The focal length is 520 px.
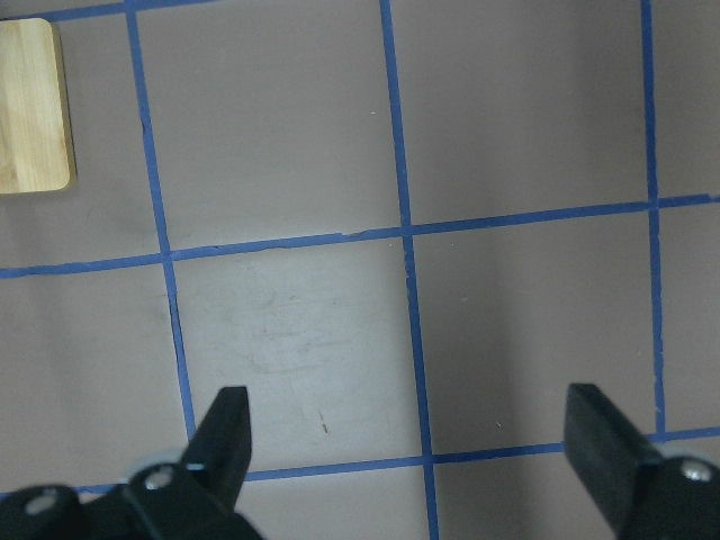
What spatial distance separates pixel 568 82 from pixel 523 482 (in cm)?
40.3

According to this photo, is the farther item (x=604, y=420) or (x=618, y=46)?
(x=618, y=46)

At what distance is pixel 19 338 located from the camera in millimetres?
527

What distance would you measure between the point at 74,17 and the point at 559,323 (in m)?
0.564

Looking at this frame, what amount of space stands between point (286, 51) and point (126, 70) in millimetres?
158

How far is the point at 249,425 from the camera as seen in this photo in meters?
0.135

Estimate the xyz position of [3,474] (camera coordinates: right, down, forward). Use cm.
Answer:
(-37.1, 20.9, 53.5)

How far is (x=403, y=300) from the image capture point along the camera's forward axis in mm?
522

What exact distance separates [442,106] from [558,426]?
34.1 cm

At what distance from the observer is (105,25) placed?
0.508 metres

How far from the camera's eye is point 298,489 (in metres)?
0.534

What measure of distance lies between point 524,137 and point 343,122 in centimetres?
17.9

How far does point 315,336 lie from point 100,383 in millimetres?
224

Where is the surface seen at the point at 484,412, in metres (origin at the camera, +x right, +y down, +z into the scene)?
(0.123, 0.142, 0.527)

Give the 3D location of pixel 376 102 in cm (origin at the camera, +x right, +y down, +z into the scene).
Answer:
(1.3, -16.6, 51.1)

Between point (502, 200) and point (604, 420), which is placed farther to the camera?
point (502, 200)

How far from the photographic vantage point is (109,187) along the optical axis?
517 mm

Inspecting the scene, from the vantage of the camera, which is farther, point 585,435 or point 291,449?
point 291,449

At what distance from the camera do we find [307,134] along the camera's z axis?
0.513m

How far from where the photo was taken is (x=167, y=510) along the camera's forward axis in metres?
0.088

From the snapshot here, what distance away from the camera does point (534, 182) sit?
0.517 m
